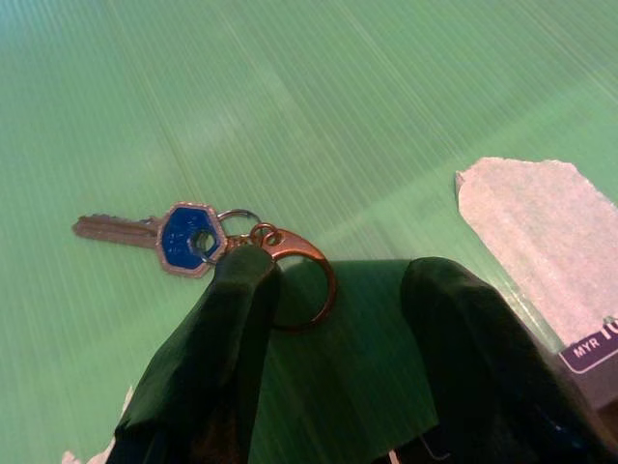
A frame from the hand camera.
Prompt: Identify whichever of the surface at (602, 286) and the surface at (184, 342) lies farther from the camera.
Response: surface at (602, 286)

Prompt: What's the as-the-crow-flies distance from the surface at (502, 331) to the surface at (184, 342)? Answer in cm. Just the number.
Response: 5.3

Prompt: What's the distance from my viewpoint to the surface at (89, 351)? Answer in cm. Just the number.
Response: 11.8

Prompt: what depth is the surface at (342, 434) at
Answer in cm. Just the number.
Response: 10.0

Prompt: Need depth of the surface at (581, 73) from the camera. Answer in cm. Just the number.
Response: 12.7

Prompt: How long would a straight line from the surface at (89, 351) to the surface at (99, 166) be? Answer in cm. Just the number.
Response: 6.6

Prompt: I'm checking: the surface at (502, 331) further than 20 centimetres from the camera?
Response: Nope

